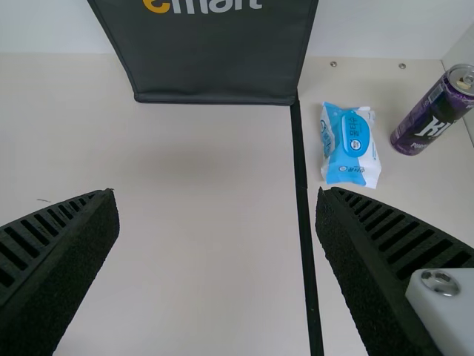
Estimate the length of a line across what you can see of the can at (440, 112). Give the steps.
Real span ≈ 5.4 cm
Edges: (423, 97), (452, 123)
Span in the image = √((452 - 423)² + (123 - 97)²) = 39 px
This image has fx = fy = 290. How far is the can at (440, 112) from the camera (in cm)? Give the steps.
Depth = focal length × real span / span in the image = 290 × 5.4 / 39 = 40.2 cm
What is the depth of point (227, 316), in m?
0.386
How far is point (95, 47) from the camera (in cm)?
57.2
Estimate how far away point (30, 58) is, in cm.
57.7
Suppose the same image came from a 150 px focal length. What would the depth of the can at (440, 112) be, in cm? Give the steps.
Depth = focal length × real span / span in the image = 150 × 5.4 / 39 = 20.8 cm
